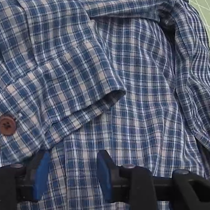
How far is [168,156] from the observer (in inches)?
7.79

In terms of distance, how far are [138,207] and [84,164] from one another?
0.096m

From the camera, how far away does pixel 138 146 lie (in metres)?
0.189

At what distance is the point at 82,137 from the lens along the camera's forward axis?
168mm

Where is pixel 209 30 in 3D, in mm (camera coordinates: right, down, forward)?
(176, -120, 363)

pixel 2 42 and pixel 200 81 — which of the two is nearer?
pixel 2 42

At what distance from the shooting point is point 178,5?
24.3 cm

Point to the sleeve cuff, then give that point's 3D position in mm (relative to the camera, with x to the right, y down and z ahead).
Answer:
(41,112), at (-43, 5, 161)

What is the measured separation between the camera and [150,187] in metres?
0.082

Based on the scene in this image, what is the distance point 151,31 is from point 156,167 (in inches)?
4.99

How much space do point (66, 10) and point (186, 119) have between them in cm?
14.2

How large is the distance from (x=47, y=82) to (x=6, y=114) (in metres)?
0.037

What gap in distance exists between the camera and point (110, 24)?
0.701 ft

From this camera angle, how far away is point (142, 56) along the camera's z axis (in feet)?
0.716

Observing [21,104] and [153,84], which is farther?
[153,84]

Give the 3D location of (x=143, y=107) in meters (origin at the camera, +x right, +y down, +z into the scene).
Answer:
(0.034, 0.002, 0.210)

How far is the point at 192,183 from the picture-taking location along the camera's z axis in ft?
0.287

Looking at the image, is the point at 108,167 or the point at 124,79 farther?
the point at 124,79
